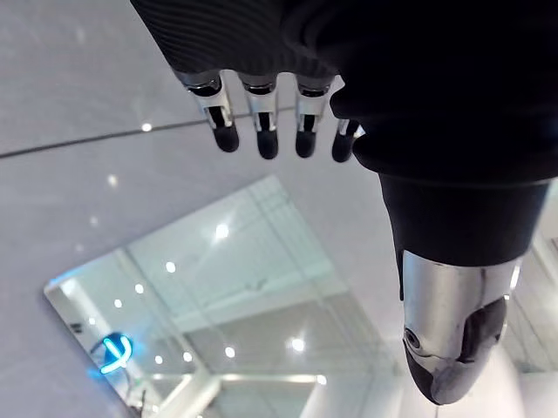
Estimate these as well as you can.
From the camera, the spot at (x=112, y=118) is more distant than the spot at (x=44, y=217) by 153 millimeters.
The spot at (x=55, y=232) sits 399 millimeters from the camera.
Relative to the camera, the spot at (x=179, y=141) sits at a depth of 647 millimeters.
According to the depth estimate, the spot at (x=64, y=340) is 349 millimeters from the camera.
